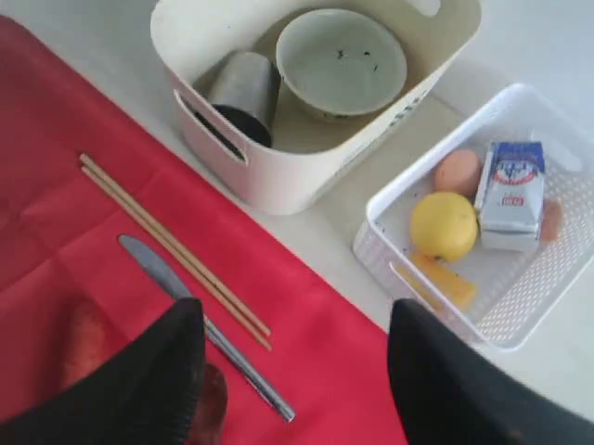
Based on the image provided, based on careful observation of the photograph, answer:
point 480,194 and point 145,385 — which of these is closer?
point 145,385

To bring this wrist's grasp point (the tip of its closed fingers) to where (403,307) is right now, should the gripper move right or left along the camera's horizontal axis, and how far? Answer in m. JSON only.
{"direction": "right", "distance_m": 0.024}

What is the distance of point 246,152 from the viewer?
0.316m

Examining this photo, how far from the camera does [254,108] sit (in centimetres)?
39.6

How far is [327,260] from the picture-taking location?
42.0cm

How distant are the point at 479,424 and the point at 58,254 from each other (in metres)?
0.391

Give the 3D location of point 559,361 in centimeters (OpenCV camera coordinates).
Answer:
(23.3, 13.8, 40.8)

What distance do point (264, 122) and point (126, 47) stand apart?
195 millimetres

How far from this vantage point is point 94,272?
1.264ft

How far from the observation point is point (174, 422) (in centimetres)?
9.3

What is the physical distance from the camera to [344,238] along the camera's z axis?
0.430 metres

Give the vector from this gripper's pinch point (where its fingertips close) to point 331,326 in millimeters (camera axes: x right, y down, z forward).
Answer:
(30, 71, 272)

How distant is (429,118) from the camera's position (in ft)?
1.629

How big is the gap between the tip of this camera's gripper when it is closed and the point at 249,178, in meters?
0.250

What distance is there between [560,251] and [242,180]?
0.934ft

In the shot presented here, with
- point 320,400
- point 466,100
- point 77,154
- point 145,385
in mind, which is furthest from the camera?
point 466,100

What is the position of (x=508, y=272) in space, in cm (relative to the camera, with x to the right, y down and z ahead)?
(20.0, 6.3, 43.2)

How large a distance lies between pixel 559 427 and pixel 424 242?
1.104 ft

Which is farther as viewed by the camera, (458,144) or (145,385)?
(458,144)

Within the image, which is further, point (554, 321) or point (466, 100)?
point (466, 100)

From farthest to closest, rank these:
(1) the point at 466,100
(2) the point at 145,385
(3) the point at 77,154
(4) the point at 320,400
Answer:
(1) the point at 466,100 → (3) the point at 77,154 → (4) the point at 320,400 → (2) the point at 145,385

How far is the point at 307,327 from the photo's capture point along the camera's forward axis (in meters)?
0.389

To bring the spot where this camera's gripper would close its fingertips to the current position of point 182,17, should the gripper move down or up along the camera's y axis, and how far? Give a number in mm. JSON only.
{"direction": "up", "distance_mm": 180}

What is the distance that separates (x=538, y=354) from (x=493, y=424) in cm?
40.2

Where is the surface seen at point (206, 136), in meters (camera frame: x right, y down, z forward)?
(-0.071, -0.054, 0.365)

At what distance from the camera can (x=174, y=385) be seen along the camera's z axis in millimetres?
92

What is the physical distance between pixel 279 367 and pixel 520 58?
1.125 feet
